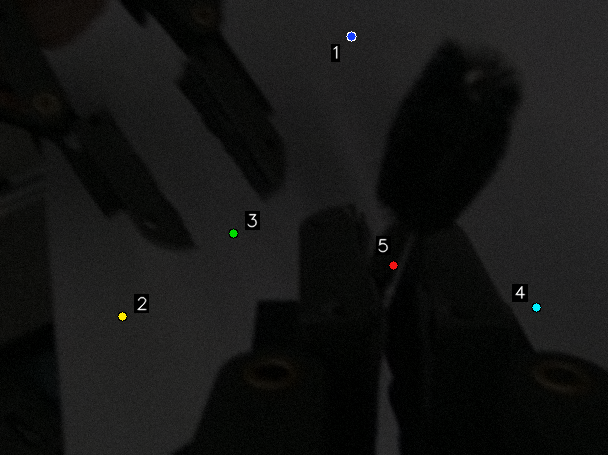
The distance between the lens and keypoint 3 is 29 centimetres.
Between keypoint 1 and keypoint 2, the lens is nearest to keypoint 2.
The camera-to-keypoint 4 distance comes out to 23 centimetres.
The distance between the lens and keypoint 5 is 10 centimetres.
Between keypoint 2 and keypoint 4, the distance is 16 centimetres.
